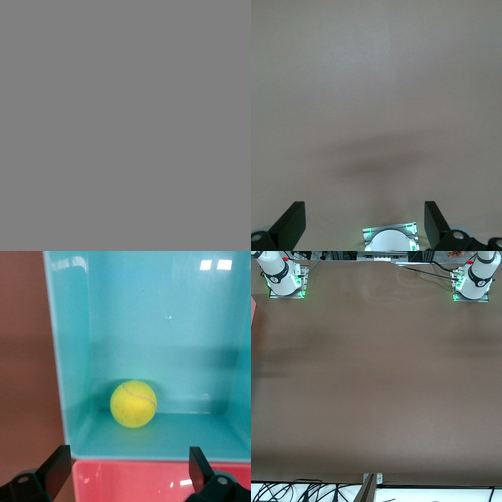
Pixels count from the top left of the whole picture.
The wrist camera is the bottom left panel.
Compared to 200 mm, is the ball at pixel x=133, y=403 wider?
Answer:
no
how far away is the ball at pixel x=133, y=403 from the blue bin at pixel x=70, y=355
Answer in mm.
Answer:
about 99 mm
